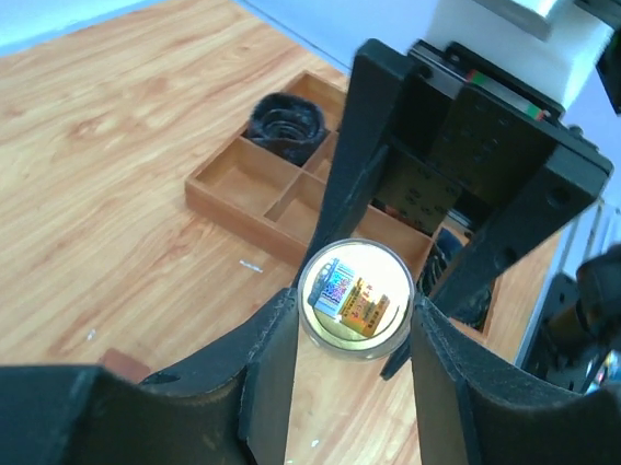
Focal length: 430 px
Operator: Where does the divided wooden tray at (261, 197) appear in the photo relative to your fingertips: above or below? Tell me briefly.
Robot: In the photo, the divided wooden tray at (261, 197) is above the fingertips.
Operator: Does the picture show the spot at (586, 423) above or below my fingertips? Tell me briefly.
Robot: The spot at (586, 423) appears below the fingertips in the picture.
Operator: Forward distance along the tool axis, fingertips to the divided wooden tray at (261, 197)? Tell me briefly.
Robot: Roughly 11.2 inches.
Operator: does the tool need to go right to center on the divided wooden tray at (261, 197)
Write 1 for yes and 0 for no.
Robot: 0
